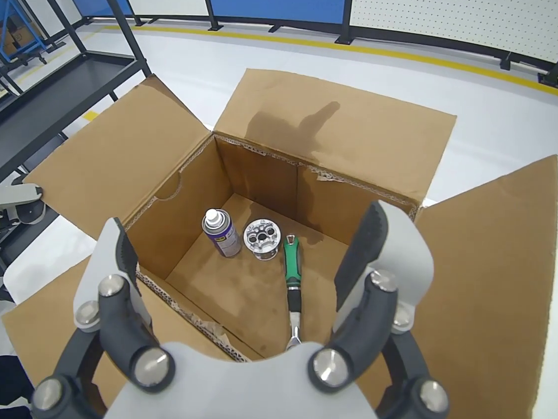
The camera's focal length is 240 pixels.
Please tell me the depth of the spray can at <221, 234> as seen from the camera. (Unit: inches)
Approximately 13.6 in.
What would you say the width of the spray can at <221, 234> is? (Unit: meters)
0.040 m or so.
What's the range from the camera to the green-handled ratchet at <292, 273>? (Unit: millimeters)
It's roughly 361 mm from the lens.
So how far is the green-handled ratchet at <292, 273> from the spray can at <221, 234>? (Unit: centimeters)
It comes to 12.3 cm.
